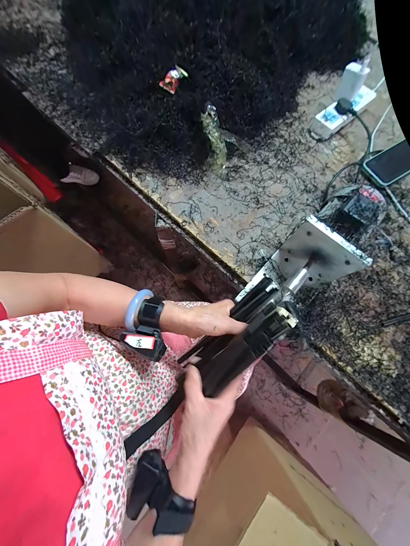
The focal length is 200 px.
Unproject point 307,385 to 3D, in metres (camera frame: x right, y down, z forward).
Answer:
(0.511, 0.560, 1.010)

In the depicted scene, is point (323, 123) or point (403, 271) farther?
point (323, 123)

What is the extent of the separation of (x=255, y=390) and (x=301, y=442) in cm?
31.4

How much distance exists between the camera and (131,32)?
1.593 feet

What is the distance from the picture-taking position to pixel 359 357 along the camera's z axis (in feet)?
1.242

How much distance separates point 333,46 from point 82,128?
0.710 meters

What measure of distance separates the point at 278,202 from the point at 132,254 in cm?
95.2

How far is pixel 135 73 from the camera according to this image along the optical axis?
0.487 m

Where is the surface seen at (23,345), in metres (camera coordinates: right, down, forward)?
(-0.168, 0.067, 0.188)

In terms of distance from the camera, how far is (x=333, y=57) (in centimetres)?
57.5

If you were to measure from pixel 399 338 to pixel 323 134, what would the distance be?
496 mm

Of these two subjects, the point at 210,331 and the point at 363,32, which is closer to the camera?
the point at 210,331

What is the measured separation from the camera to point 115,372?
0.312 meters

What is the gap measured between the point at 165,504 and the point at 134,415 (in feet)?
0.350

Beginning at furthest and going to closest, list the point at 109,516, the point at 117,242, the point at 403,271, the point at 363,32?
1. the point at 117,242
2. the point at 363,32
3. the point at 403,271
4. the point at 109,516

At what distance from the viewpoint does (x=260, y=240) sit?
0.440 meters

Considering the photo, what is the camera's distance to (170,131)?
457 mm

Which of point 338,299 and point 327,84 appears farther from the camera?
point 327,84

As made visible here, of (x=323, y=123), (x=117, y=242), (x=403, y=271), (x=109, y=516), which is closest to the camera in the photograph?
(x=109, y=516)

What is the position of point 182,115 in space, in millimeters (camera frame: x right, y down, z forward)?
(-50, -356, 458)

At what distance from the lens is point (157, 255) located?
3.943ft

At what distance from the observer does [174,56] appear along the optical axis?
457mm

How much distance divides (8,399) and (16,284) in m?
0.144
